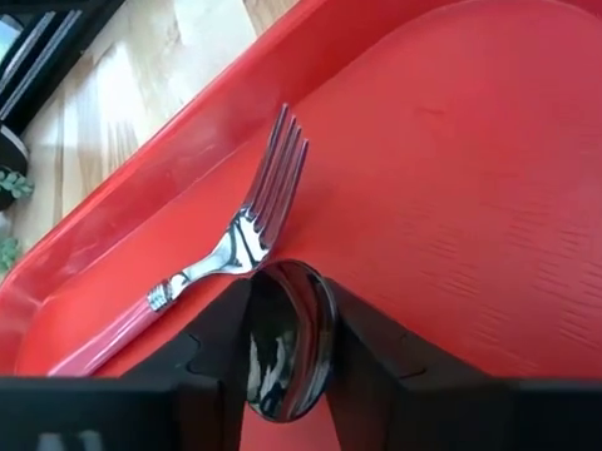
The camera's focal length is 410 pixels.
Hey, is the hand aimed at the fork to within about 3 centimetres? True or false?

True.

